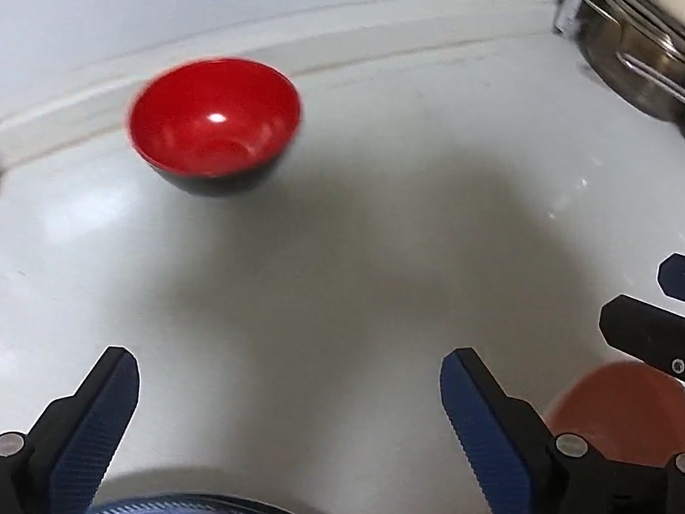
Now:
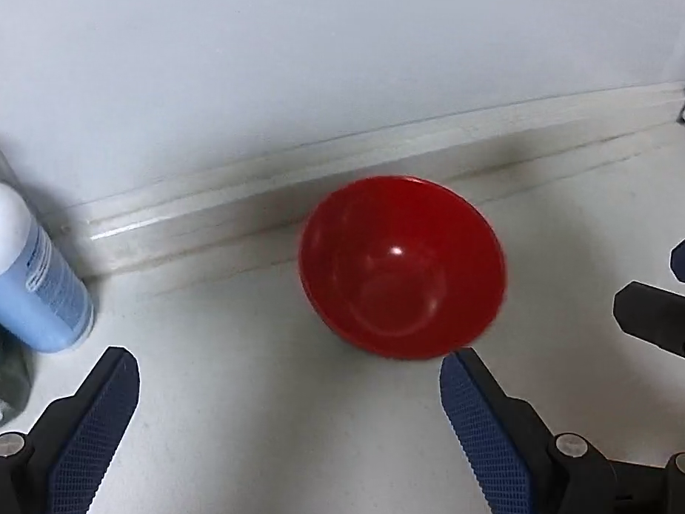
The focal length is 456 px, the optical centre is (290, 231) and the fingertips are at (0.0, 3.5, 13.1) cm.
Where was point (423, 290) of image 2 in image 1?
[242, 142]
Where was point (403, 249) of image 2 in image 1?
[224, 114]
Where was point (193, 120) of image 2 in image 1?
[59, 31]
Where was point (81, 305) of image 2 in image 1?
out of view
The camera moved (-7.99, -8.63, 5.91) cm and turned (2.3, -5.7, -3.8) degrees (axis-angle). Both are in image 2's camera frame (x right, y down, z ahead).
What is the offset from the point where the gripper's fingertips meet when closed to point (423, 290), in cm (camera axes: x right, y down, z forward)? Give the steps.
In image 1: (242, 142)
Lens distortion: small
With the camera's turn undone = (242, 142) rotated by (-2.3, 5.7, 3.8) degrees = (293, 160)
Parallax in x = 293 - 423 = -130 px
Pixels from centre = 293 - 290 = 3 px
Depth = (focal length * move right - pixels from centre * move ahead) / parallax = (456 * (-7.99) - 3 * 5.91) / (-130) = (-3643.44 - 17.73) / (-130) = -3661.17 / (-130) = 28.2 cm
Right of the camera ≈ 8.5 cm
Down from the camera ≈ 3.8 cm
Offset = (right, down, depth) - fingertips = (8.5, 3.8, 28.2) - (0.0, 3.5, 13.1) = (8.5, 0.3, 15.1) cm
Would the fingertips close on that exact spot? no
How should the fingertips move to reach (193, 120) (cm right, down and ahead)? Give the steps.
In image 1: (59, 31)
Lens distortion: too large to triangulate
Depth ≈ 25.1 cm
Right of the camera ≈ -5.5 cm
Down from the camera ≈ -6.4 cm
Offset = (right, down, depth) - fingertips = (-5.5, -6.4, 25.1) - (0.0, 3.5, 13.1) = (-5.5, -9.9, 12.0) cm
Would the fingertips close on that exact spot? no
